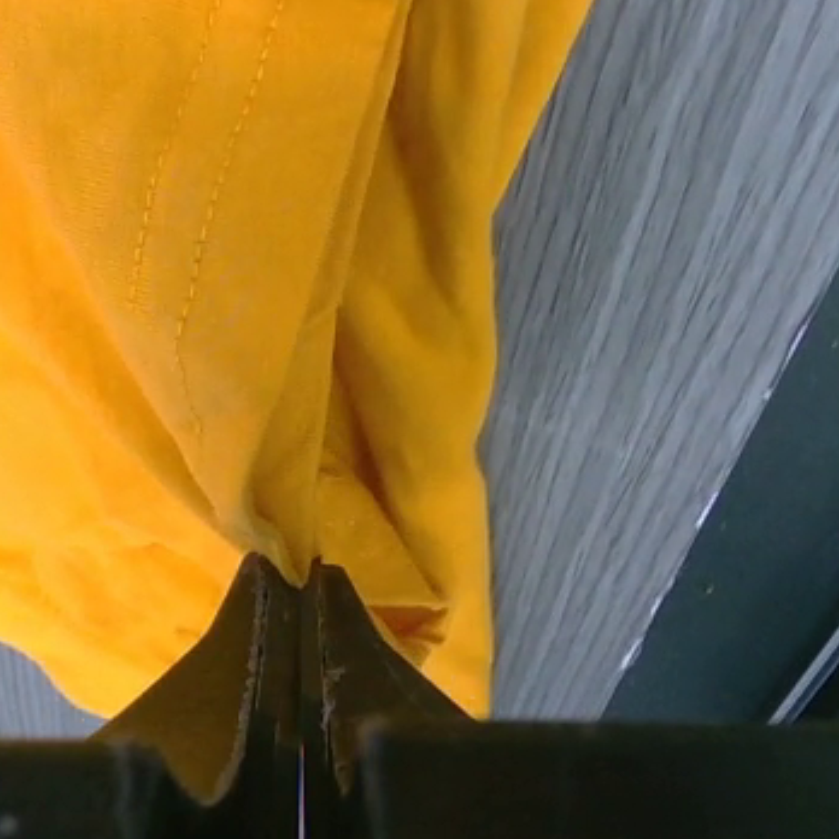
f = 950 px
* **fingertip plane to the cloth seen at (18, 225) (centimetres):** 4.9
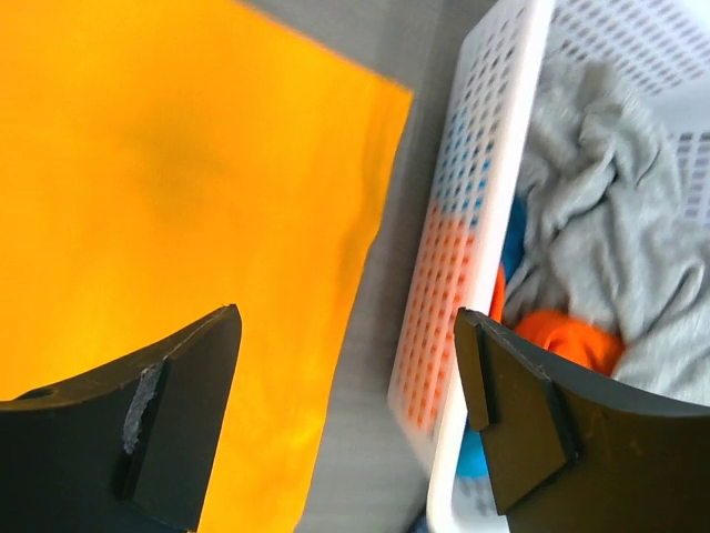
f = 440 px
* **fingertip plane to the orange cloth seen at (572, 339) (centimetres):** 3.5
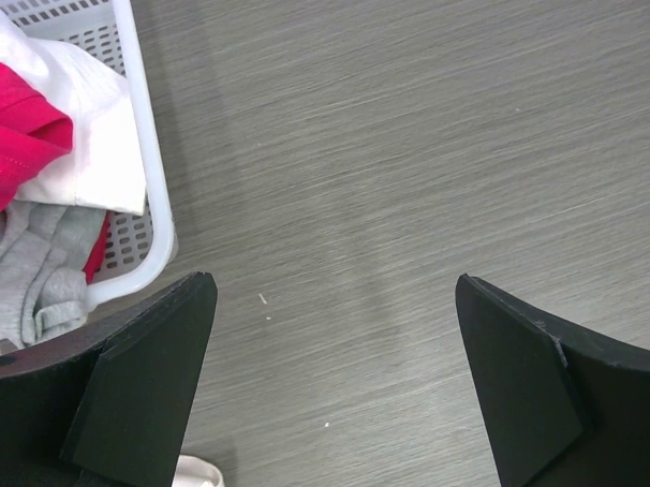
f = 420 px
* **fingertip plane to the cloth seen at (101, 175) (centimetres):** 15.4
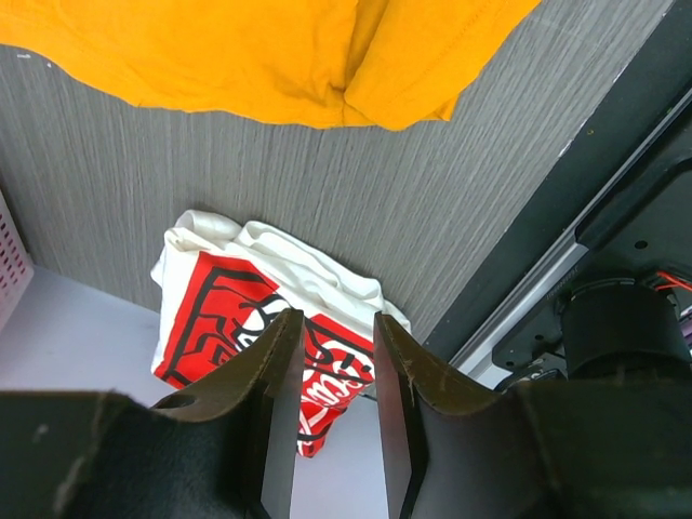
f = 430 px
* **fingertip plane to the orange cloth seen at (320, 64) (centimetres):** 14.1
